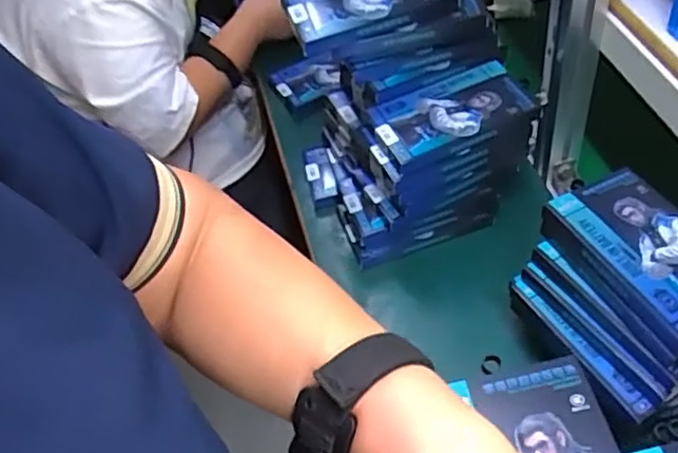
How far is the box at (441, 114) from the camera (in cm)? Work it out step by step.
Edge pixels: (366, 114), (534, 114)
Real span ≈ 17.6 cm
Span in the image = 534 - 366 = 168 px
Focal length ≈ 630 px
Depth = focal length * real span / span in the image = 630 * 17.6 / 168 = 66.0 cm
